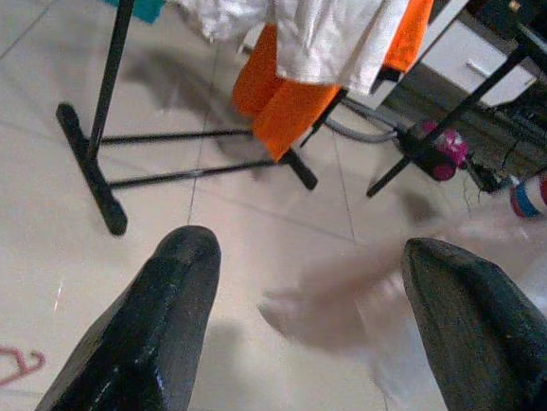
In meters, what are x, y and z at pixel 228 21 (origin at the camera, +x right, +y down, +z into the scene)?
(-0.091, -0.374, 0.778)

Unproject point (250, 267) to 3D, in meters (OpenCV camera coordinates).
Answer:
(-0.057, 0.153, 0.939)

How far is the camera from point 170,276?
0.232 ft

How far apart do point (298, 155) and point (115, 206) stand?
658mm

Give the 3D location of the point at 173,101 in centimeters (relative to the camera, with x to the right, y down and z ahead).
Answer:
(-30.5, -31.8, 117.6)

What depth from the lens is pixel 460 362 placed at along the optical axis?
0.07 meters

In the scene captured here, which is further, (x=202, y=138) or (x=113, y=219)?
(x=202, y=138)

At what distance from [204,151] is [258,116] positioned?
195 millimetres

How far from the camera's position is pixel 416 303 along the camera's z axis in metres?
0.10

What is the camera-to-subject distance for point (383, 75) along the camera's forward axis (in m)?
0.86

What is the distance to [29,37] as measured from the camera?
3.431ft

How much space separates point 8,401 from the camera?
23.30 inches

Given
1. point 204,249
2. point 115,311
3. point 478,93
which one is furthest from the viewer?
point 478,93

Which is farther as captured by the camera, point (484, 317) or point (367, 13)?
point (367, 13)

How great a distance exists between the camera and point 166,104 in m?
1.15

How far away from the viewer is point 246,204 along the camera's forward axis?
1058mm

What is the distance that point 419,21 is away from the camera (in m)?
0.77

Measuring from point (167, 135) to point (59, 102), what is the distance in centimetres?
27.1

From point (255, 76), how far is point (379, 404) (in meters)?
0.86

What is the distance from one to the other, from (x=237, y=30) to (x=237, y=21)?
0.75 inches

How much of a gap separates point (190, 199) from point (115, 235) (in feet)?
0.70

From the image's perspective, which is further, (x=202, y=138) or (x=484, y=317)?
(x=202, y=138)

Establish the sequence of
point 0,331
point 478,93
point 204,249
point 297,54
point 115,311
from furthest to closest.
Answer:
1. point 478,93
2. point 297,54
3. point 0,331
4. point 204,249
5. point 115,311
